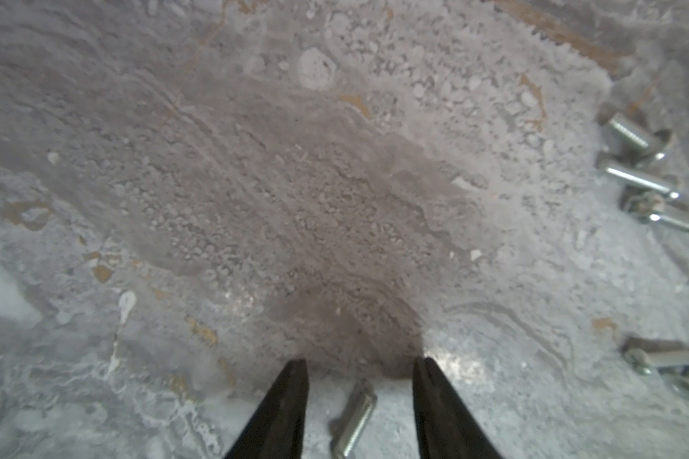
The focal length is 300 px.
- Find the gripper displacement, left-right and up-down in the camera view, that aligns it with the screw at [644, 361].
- right 3.6 inches; up 0.1 inches
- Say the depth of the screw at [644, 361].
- 3.7 inches
